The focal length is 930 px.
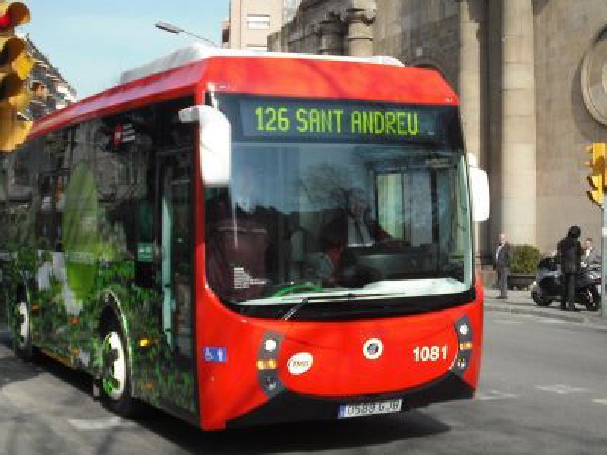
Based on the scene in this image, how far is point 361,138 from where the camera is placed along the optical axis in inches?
275

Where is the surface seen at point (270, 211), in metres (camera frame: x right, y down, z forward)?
(-0.23, -0.11, 6.54)

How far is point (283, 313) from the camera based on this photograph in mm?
6401

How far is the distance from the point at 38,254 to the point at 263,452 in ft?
16.3

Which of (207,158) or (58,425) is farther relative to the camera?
(58,425)

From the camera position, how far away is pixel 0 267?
512 inches

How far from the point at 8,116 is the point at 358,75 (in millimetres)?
2854

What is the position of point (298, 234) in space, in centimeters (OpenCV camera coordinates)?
(-4, 5, 660)

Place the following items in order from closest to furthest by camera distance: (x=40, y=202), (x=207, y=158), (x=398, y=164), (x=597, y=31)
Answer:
(x=207, y=158)
(x=398, y=164)
(x=40, y=202)
(x=597, y=31)

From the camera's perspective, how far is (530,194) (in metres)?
27.7

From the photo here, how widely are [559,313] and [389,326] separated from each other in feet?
43.6

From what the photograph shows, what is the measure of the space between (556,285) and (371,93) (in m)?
14.9

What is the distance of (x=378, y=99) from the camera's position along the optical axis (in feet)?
23.5

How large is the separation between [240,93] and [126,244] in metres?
1.92

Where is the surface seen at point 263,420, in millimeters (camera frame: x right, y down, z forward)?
(-277, 1330, 6424)

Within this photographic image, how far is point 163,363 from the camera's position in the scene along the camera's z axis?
7076 millimetres

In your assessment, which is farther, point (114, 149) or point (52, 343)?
point (52, 343)

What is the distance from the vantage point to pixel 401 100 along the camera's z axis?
23.8 ft

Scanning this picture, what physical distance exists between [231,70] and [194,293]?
165cm

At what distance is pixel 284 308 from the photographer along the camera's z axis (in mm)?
6412

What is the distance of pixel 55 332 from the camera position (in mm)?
10210

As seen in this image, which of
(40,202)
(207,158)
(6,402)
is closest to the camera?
(207,158)

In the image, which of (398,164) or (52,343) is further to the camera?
(52,343)
